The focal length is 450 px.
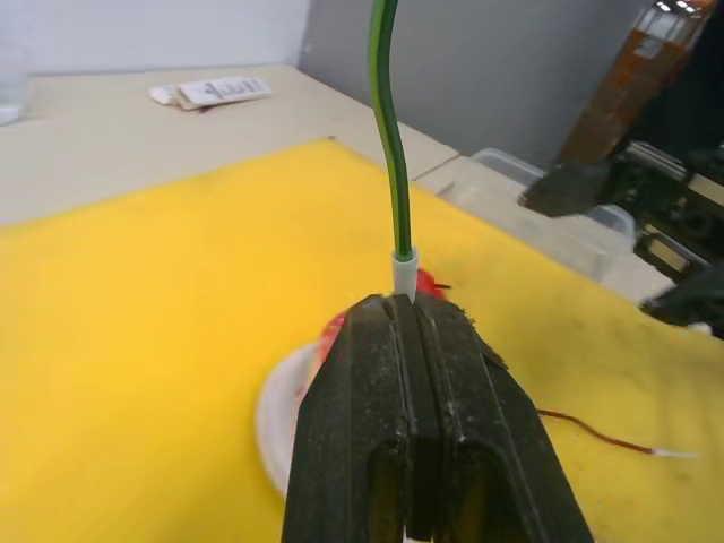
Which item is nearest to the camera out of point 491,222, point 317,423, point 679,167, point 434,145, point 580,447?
point 317,423

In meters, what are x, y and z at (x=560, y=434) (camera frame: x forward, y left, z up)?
(0.289, -0.129, -0.104)

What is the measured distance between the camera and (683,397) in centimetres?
36.2

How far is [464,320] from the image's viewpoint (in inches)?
3.08

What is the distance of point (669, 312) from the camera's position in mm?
164

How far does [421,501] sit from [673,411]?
37.6cm

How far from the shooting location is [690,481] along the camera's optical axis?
0.292 meters

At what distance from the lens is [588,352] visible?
37.1cm

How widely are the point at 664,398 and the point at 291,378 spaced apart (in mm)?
303

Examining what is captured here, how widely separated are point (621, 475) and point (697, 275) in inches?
6.85

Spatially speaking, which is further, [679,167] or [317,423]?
[679,167]

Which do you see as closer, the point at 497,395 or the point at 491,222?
the point at 497,395

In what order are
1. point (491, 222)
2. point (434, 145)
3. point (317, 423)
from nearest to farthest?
1. point (317, 423)
2. point (491, 222)
3. point (434, 145)

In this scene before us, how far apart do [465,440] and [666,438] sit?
0.346m

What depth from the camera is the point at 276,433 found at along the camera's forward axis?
0.216 metres

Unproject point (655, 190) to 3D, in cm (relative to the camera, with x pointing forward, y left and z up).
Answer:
(21.5, -14.3, 4.1)

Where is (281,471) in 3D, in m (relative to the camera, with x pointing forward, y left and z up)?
(0.203, 0.036, -0.090)

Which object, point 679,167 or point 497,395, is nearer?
point 497,395

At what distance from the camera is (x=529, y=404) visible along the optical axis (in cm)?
6.6

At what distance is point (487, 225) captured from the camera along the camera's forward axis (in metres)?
0.496

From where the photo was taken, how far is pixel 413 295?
0.294 ft

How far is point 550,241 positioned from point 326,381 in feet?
1.688

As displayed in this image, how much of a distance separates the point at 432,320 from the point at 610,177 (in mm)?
189
